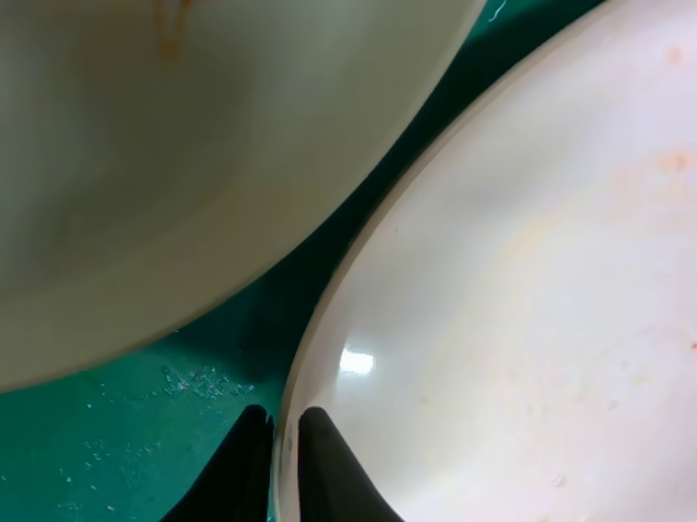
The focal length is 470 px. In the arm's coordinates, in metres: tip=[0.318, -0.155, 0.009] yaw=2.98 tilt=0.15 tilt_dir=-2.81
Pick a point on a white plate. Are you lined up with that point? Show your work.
White plate: at (545, 290)
Spot straight below the gripper: (279, 420)
Error right in the picture ~ 0.056 m
Error up in the picture ~ 0.025 m
Picture right, in the arm's axes = (cos(yaw), sin(yaw)) = (cos(2.98), sin(2.98)) = (-0.987, 0.161)
Picture up, in the arm's axes = (-sin(yaw), cos(yaw)) = (-0.161, -0.987)
Move = error right * picture right + error up * picture up = 0.056 * (-0.987, 0.161) + 0.025 * (-0.161, -0.987) = (-0.059, -0.016) m
New position = tip + move = (0.318, -0.155) + (-0.059, -0.016) = (0.259, -0.171) m
Distance to move = sqrt((-0.059)**2 + (-0.016)**2) = 0.061 m
Lined up (within 0.02 m)? 0.061 >= 0.02, so no
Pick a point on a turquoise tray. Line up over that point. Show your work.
Turquoise tray: at (111, 435)
Spot straight below the gripper: (279, 420)
Error right in the picture ~ -0.037 m
Error up in the picture ~ -0.009 m
Picture right, in the arm's axes = (cos(yaw), sin(yaw)) = (cos(2.98), sin(2.98)) = (-0.987, 0.161)
Picture up, in the arm's axes = (-sin(yaw), cos(yaw)) = (-0.161, -0.987)
Move = error right * picture right + error up * picture up = -0.037 * (-0.987, 0.161) + (-0.009) * (-0.161, -0.987) = (0.038, 0.003) m
New position = tip + move = (0.318, -0.155) + (0.038, 0.003) = (0.356, -0.152) m
Distance to move = sqrt(0.038**2 + 0.003**2) = 0.038 m
Lined up before moving (within 0.02 m)? 0.038 >= 0.02, so no
